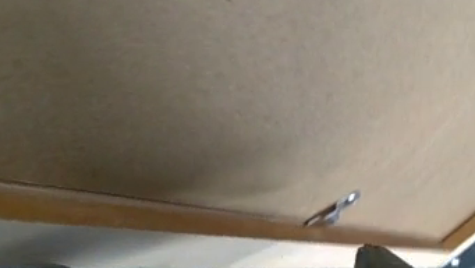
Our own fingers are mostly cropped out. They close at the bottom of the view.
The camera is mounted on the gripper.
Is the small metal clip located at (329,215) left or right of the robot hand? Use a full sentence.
Measured against the claw, the small metal clip located at (329,215) lies right.

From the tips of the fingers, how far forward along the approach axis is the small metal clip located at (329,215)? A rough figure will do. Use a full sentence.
Depth-wise, along the approach, the small metal clip located at (329,215) lies in front of the fingers by 4 cm.

